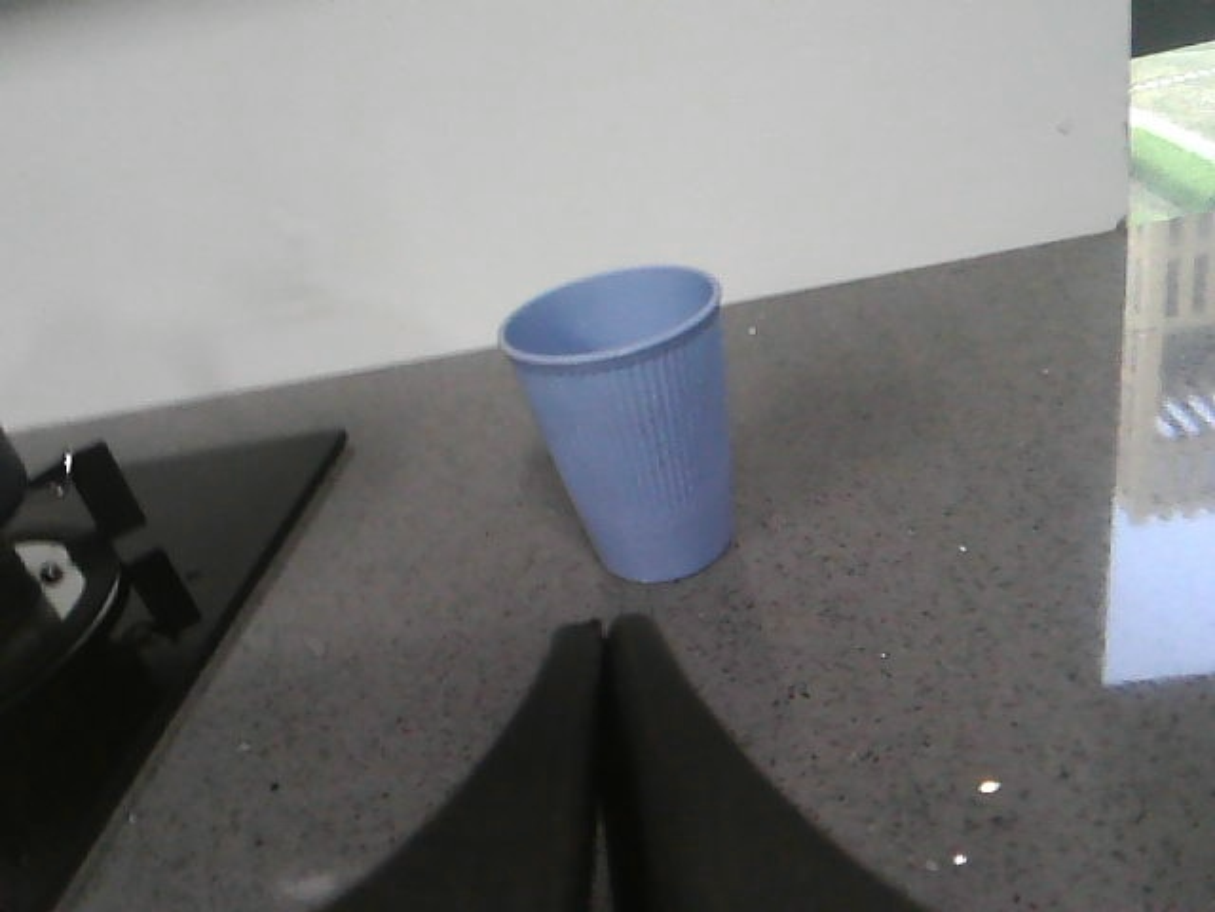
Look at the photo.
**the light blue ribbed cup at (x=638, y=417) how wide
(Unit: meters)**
Around 0.067 meters.

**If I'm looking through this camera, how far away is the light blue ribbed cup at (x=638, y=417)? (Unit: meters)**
Around 0.308 meters.

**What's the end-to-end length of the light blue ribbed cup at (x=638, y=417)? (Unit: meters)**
Around 0.119 meters.

